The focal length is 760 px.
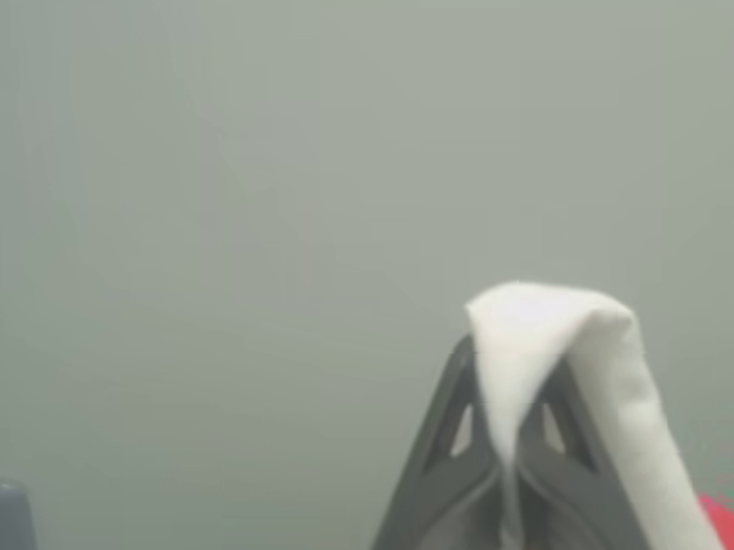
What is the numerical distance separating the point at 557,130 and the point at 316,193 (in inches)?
7.88

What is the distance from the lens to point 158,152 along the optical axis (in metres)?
0.627

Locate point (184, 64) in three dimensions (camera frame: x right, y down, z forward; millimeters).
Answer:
(-131, -157, 605)

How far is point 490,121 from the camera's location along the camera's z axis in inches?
23.80

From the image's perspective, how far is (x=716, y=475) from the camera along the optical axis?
691 mm

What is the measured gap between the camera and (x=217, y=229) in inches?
25.30

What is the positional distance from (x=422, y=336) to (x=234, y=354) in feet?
0.520

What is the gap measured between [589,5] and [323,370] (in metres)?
0.371

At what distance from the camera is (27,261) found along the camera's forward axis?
659 millimetres

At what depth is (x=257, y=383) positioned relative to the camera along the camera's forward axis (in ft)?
2.235

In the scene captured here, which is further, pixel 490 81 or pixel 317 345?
pixel 317 345

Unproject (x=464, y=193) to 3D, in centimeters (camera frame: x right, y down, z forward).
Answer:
(8.0, -6.7, 62.4)

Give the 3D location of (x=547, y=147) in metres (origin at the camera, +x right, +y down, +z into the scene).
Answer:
(0.147, -0.105, 0.609)

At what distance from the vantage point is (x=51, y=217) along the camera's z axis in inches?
25.46

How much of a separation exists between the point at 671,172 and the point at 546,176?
0.353 feet

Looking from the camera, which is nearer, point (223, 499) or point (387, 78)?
point (387, 78)

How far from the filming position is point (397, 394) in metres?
0.679

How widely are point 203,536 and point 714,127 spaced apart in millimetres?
582

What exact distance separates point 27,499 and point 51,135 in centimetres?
32.5

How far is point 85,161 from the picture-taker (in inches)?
24.86

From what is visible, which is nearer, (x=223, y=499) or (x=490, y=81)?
(x=490, y=81)
